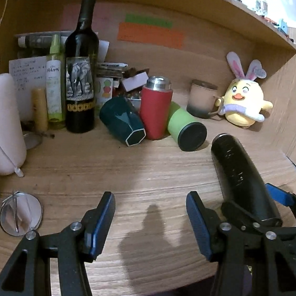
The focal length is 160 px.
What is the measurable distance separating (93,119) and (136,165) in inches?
6.16

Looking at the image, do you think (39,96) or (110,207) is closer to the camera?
(110,207)

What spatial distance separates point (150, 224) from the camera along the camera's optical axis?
174 mm

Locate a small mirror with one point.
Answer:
(20, 215)

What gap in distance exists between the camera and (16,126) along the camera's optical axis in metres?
0.186

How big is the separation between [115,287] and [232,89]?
0.611m

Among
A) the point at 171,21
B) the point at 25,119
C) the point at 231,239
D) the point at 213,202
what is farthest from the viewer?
the point at 171,21

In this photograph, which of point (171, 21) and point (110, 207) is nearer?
point (110, 207)

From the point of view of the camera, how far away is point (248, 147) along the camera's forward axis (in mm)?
392

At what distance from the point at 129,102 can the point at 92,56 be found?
12.5cm

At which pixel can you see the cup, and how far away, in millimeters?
[240,179], 181 millimeters

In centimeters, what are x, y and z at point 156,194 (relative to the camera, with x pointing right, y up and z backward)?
(1.2, -6.5, -21.6)

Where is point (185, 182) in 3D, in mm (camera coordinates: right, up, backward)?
(60, -54, -245)

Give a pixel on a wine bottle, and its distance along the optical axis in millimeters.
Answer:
[80, 71], 258 millimeters

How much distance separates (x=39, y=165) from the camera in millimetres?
227

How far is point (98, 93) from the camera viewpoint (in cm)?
37.0

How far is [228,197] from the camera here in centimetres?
18.4

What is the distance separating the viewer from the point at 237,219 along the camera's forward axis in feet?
0.399

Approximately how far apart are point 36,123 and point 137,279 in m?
0.361

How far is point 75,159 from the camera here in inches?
10.03
